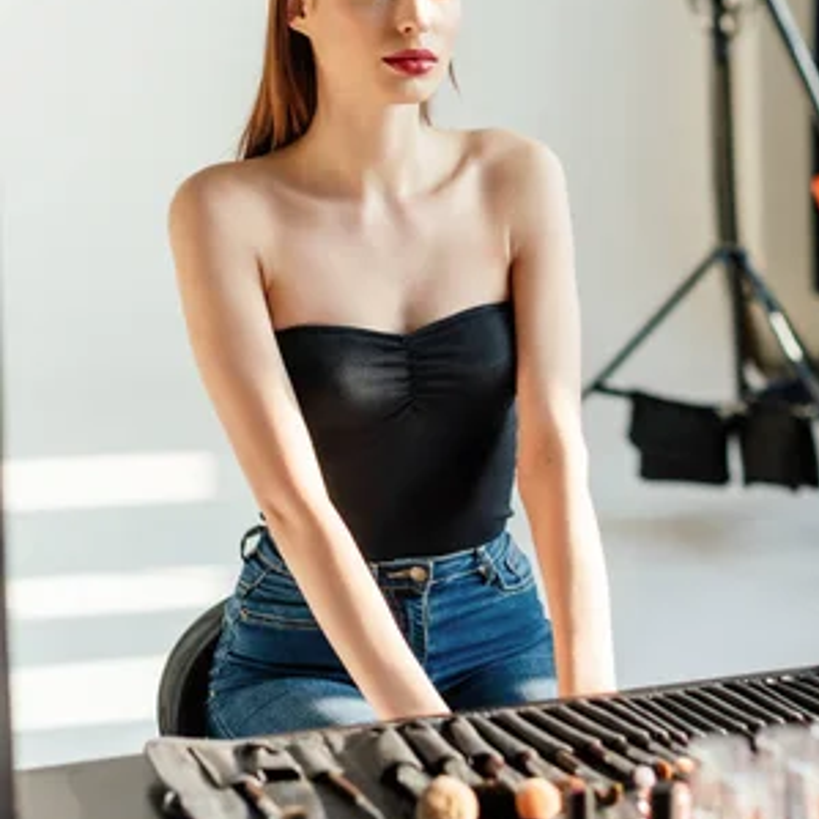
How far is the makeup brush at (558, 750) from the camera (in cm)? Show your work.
Opposite edges: (497, 714), (621, 790)
Physical size across the line of sight ≈ 8.1 cm
Size in pixels = sqrt((621 - 497)^2 + (790 - 714)^2) = 145 px
Focal length ≈ 1920 px
Depth = focal length * physical size / size in pixels = 1920 * 8.1 / 145 = 107.3 cm
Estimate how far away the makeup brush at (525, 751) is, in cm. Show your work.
Opposite edges: (472, 716), (562, 784)
Physical size across the line of sight ≈ 6.1 cm
Size in pixels = sqrt((562 - 472)^2 + (784 - 716)^2) = 113 px
Depth = focal length * physical size / size in pixels = 1920 * 6.1 / 113 = 103.6 cm
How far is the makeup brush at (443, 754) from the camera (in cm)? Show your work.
Opposite edges: (403, 725), (477, 783)
Physical size across the line of sight ≈ 5.2 cm
Size in pixels = sqrt((477 - 403)^2 + (783 - 725)^2) = 94 px
Depth = focal length * physical size / size in pixels = 1920 * 5.2 / 94 = 106.2 cm
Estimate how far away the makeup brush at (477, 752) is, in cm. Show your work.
Opposite edges: (446, 721), (500, 776)
Physical size across the line of sight ≈ 4.3 cm
Size in pixels = sqrt((500 - 446)^2 + (776 - 721)^2) = 77 px
Depth = focal length * physical size / size in pixels = 1920 * 4.3 / 77 = 107.2 cm
